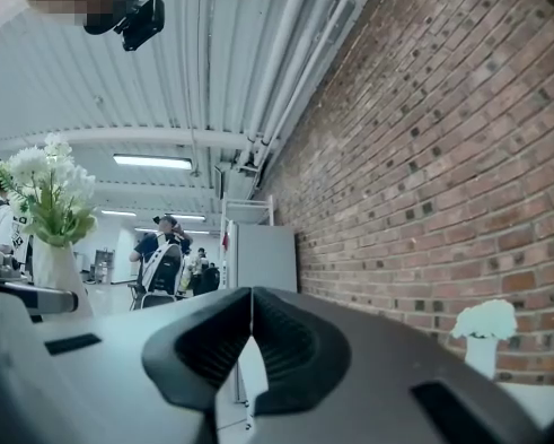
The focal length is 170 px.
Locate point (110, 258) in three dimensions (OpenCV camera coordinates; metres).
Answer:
(-4.876, 1.257, 3.643)

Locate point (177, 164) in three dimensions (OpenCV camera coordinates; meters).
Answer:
(-1.339, -0.765, 1.966)

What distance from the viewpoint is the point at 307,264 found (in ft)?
4.47

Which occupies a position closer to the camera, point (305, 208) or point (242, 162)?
point (305, 208)

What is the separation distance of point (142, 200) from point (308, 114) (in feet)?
13.71

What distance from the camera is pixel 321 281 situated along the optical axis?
1.18 meters

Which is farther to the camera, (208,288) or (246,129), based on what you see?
(246,129)

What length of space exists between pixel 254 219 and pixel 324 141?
5.019ft

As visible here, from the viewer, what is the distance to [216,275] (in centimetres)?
183.3

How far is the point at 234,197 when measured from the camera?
328.5 cm

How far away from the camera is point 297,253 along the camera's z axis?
1536 mm

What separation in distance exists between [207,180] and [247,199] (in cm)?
92.9

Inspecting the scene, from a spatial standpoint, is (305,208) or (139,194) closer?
(305,208)

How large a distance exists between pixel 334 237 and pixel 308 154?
744 millimetres

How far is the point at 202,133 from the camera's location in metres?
1.88

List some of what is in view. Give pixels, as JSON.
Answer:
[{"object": "small vase", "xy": [482, 337]}]

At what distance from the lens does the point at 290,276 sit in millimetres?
1359

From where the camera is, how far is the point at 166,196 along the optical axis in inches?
130.23
